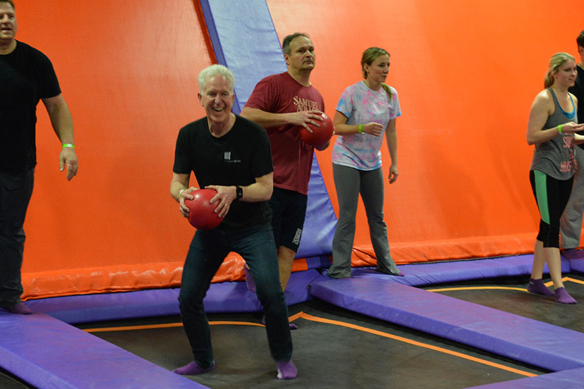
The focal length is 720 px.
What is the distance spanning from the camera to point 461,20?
6985 millimetres

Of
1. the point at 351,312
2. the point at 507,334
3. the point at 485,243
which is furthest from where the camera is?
the point at 485,243

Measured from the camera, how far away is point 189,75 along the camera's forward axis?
5.51 metres

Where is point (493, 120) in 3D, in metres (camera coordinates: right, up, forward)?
(1.87, 0.68, 6.65)

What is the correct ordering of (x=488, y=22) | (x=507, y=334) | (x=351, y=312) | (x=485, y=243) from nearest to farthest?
1. (x=507, y=334)
2. (x=351, y=312)
3. (x=485, y=243)
4. (x=488, y=22)

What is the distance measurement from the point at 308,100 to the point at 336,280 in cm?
140

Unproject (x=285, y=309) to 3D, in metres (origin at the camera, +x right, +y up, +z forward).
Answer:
(-0.03, -0.56, 3.49)

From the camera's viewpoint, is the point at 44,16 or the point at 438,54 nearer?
the point at 44,16

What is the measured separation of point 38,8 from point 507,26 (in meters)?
4.48

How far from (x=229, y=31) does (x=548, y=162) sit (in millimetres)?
2603

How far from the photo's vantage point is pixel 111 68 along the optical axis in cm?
523

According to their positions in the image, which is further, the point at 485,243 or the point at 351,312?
the point at 485,243

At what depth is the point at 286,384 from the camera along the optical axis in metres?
3.45

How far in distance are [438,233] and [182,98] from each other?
2355 mm

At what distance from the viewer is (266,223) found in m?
3.51

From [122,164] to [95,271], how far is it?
2.62 ft

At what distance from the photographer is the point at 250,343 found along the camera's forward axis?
162 inches

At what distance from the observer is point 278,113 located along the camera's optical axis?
4.16 metres

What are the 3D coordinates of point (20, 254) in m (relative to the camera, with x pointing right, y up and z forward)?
(-1.53, -0.34, 4.10)

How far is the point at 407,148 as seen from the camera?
6174 millimetres

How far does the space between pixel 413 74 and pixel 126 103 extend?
8.73 ft

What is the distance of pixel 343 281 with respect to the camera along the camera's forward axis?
5.04 metres

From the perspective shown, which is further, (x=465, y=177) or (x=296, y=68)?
(x=465, y=177)
